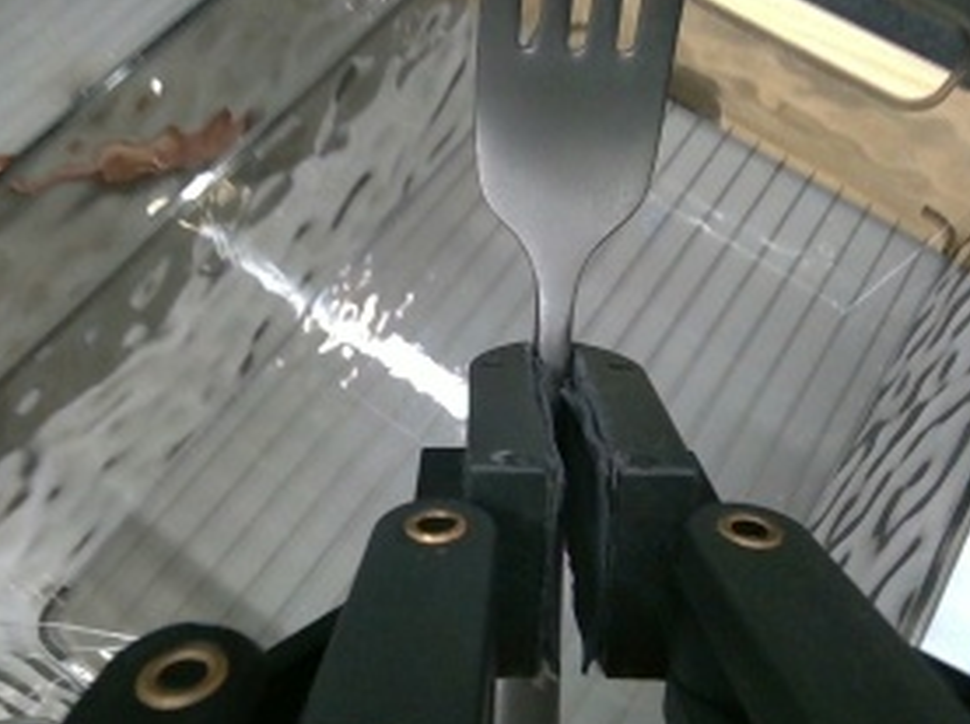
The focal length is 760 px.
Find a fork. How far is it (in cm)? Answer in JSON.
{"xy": [572, 96], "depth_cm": 8.8}
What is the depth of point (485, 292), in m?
0.227
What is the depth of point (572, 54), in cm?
8.8
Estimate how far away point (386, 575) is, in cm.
6.3
